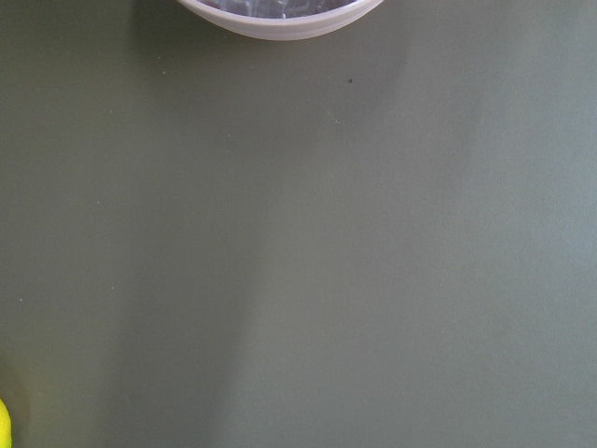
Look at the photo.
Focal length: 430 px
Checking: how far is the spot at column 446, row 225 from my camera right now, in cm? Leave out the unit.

31.5

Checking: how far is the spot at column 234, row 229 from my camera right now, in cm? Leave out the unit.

32.0

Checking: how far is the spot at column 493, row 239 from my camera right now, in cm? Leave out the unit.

31.4

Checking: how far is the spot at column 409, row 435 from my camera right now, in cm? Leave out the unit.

32.0

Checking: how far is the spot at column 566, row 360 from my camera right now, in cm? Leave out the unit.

31.4

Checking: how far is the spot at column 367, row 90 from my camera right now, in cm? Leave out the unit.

31.5

